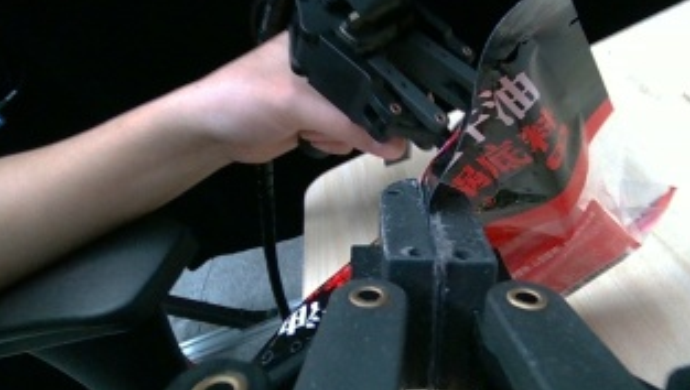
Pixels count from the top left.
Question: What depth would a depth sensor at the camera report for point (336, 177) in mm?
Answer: 404mm

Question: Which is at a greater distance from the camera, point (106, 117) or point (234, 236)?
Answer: point (234, 236)

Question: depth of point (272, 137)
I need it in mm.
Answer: 294mm

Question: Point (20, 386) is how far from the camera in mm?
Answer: 1092mm

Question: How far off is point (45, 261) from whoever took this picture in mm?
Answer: 360mm

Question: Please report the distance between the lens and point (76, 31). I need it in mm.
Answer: 932mm

